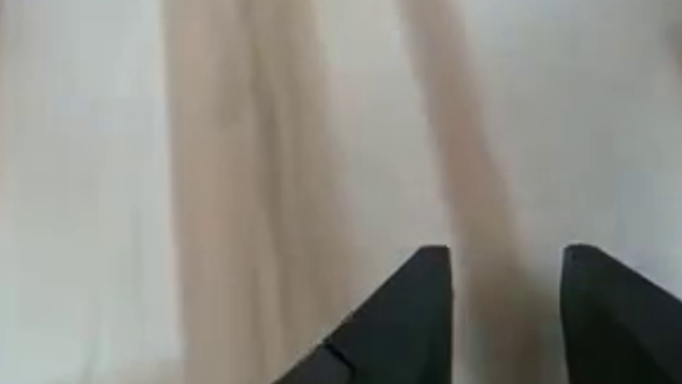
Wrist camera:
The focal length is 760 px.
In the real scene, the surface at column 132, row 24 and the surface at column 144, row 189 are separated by 36 millimetres, point to point.
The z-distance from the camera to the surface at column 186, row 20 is 147 millimetres.
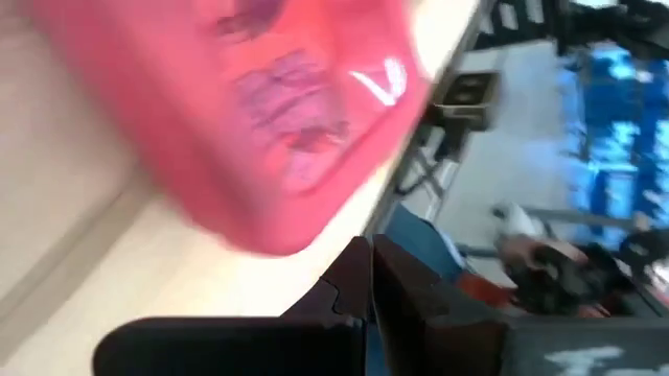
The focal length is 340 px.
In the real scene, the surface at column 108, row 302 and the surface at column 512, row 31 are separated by 739 millimetres, point to point.
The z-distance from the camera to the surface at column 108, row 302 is 133 millimetres.
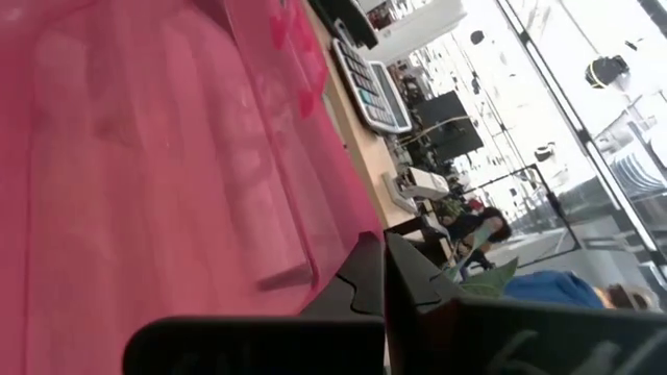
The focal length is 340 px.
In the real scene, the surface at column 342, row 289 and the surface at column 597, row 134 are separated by 3544 millimetres, point to point.
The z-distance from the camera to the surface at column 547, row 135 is 2924 millimetres.
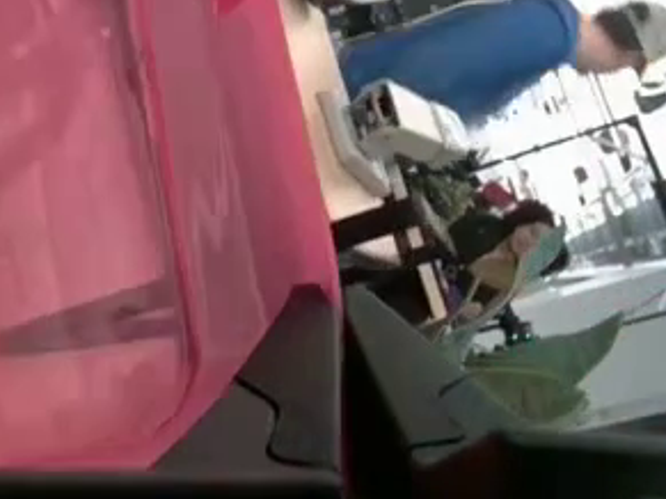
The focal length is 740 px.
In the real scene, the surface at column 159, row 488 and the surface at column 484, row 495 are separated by 24 millimetres, point to point.
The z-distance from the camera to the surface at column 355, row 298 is 102 millimetres.
